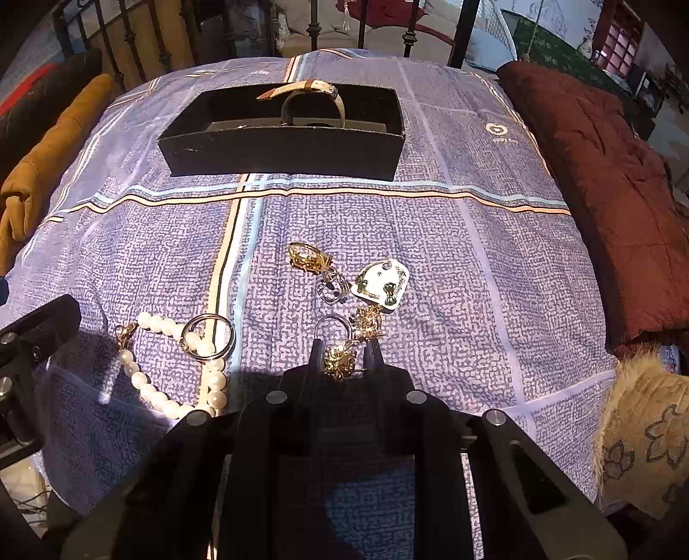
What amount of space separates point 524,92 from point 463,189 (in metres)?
0.27

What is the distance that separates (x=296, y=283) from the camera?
0.475ft

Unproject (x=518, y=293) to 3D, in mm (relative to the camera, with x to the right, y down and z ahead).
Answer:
(110, 9, 141)

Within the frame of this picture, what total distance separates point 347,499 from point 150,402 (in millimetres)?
106

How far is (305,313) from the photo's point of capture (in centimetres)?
13.7

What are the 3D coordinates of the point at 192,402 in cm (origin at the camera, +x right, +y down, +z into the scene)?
(-7.4, 6.1, 10.6)

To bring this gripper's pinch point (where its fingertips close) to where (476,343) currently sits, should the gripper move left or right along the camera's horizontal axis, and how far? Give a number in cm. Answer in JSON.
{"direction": "right", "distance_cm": 6.9}

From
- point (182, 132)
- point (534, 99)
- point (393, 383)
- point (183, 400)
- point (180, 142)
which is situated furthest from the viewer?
point (534, 99)

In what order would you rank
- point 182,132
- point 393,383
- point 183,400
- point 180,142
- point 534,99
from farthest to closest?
point 534,99 → point 182,132 → point 180,142 → point 183,400 → point 393,383

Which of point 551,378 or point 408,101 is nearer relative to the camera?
point 551,378

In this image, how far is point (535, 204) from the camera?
0.18m

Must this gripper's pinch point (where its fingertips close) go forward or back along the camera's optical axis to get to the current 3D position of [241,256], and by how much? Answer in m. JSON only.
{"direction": "forward", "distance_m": 0.021}

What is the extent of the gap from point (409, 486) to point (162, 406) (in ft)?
0.41

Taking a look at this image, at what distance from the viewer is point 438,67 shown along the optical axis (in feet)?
1.04

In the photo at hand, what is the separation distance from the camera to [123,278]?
5.30 inches

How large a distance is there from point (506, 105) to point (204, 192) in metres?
0.40

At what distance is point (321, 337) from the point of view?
129mm

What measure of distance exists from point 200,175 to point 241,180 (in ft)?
0.14

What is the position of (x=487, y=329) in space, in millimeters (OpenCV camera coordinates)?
(79, 27, 128)

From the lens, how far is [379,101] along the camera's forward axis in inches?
8.29

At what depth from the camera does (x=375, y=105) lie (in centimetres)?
21.5

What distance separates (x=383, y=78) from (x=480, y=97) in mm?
141

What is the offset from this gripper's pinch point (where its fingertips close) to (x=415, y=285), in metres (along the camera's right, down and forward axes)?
(0.039, -0.033, 0.013)

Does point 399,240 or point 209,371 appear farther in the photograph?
point 399,240

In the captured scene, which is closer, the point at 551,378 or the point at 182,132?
the point at 551,378

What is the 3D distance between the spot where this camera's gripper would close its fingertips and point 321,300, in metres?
0.03

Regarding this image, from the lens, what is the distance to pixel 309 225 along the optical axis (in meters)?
0.17
